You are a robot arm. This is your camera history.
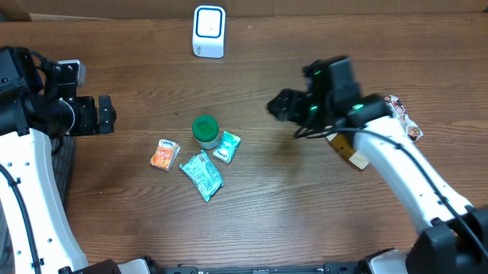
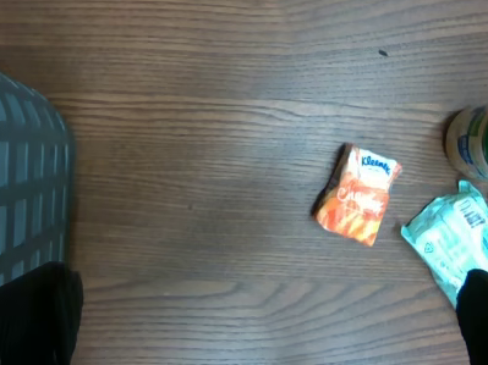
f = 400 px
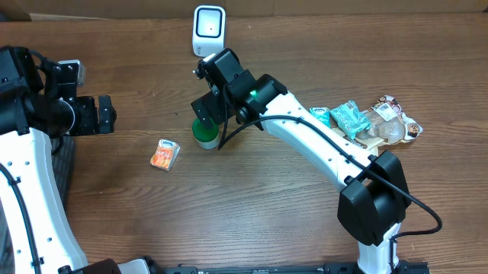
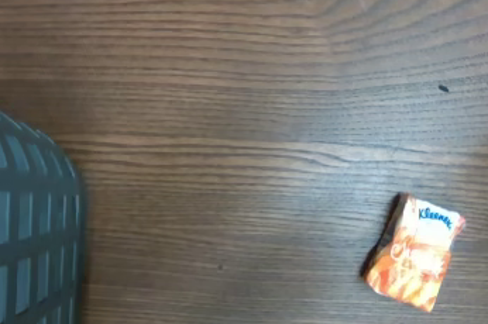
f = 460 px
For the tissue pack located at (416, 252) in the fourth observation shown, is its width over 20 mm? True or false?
true
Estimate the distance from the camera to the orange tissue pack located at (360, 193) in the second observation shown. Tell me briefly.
I'd say 325 mm.
